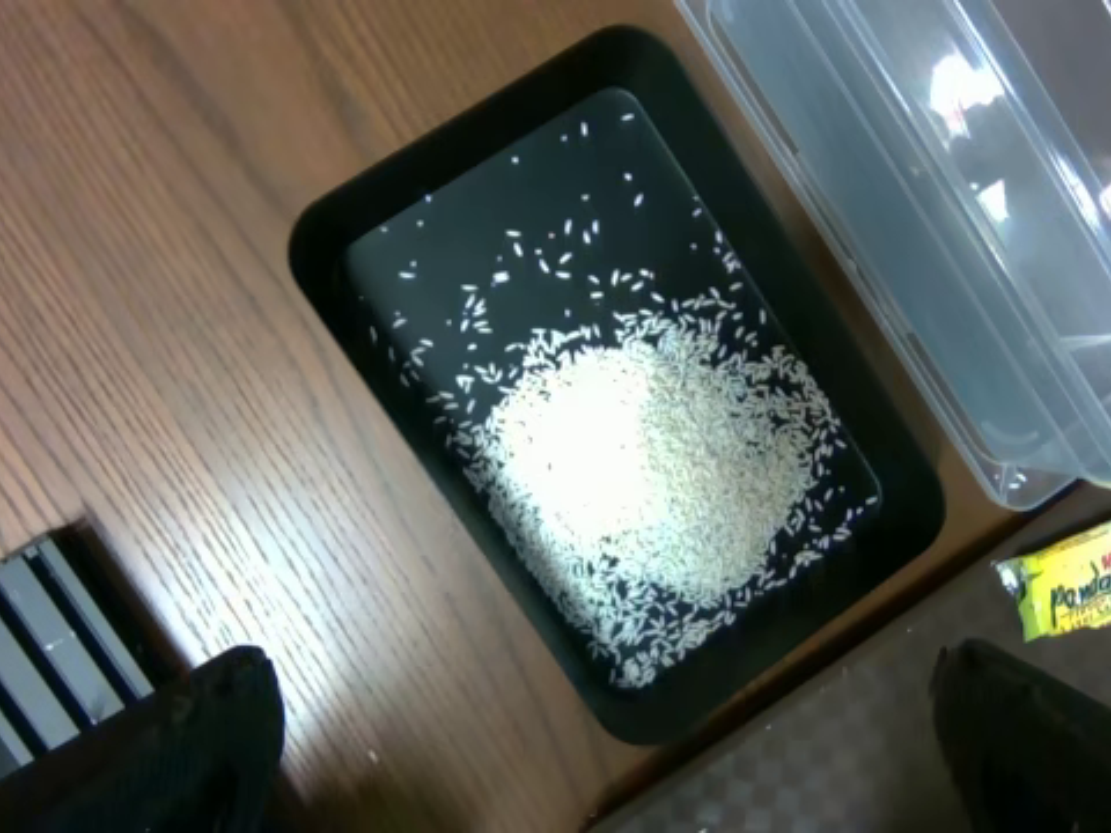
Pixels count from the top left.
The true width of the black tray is 0.20 metres.
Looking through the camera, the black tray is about 0.35 metres away.
